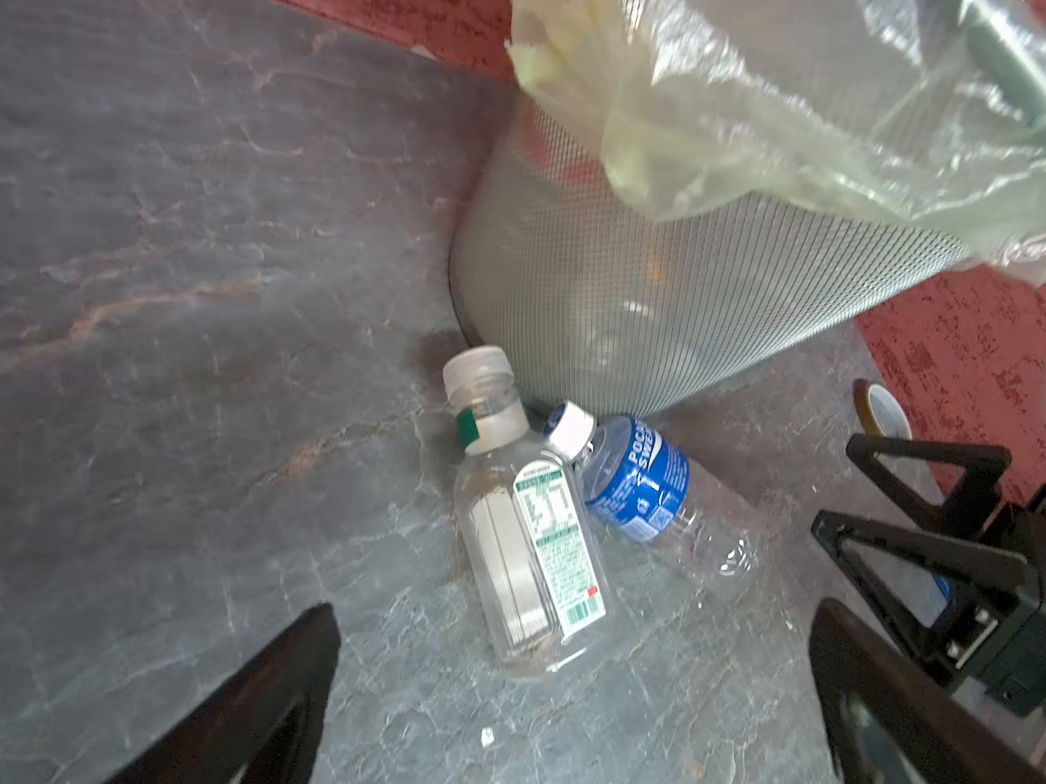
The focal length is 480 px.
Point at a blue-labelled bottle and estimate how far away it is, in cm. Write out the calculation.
Pixel: (647, 490)
Opposite edges: (549, 420), (759, 565)
Size in pixels = √((759 - 549)² + (565 - 420)²) = 255 px
Actual size ≈ 16.3 cm
Depth = focal length · actual size / size in pixels = 480 · 16.3 / 255 = 30.7 cm
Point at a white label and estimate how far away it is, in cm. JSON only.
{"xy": [538, 487], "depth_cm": 25.0}
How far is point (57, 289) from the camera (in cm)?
22.8
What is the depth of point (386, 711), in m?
0.225
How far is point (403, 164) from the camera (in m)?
0.375
